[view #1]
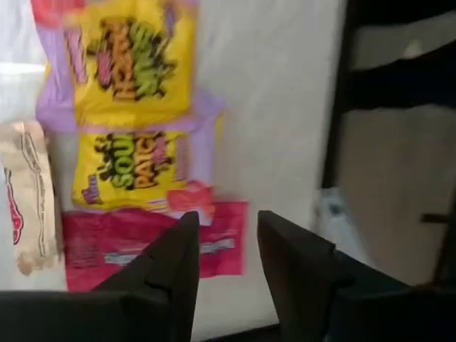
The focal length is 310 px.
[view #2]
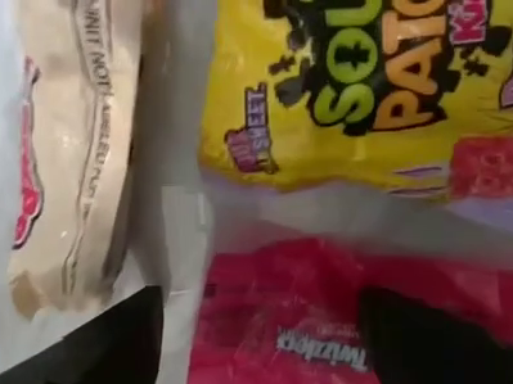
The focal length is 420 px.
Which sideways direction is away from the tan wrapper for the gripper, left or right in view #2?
right
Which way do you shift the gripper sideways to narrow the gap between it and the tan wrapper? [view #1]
left
